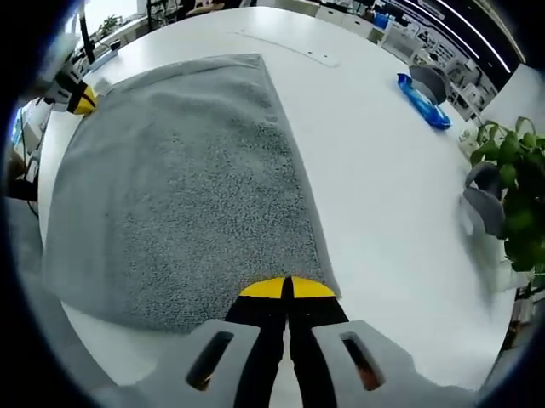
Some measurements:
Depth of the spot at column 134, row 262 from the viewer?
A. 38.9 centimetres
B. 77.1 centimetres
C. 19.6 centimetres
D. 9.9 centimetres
D.
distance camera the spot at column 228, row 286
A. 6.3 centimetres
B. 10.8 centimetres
B.
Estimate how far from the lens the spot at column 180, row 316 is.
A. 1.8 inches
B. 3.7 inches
B.
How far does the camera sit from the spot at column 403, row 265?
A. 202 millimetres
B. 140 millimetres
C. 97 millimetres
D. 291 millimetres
B.
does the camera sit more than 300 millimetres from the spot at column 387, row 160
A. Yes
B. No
B.
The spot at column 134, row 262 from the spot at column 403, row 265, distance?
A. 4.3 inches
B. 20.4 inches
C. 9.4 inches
C.
